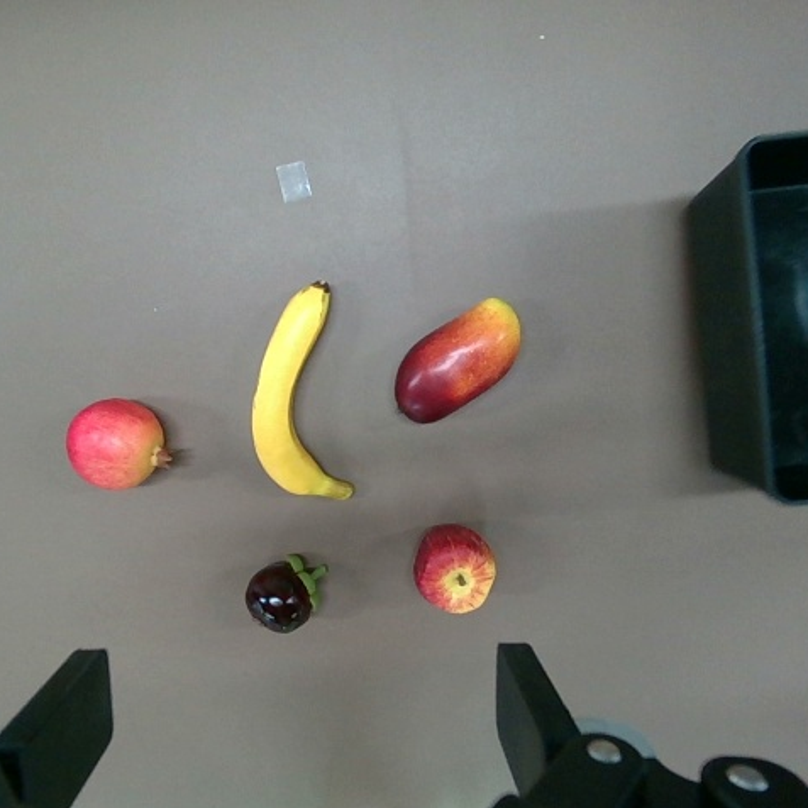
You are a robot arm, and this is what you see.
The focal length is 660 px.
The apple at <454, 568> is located 0.39 metres from the end effector's fingertips.
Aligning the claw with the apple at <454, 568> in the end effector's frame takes 0.10 metres to the right and 0.10 metres down.
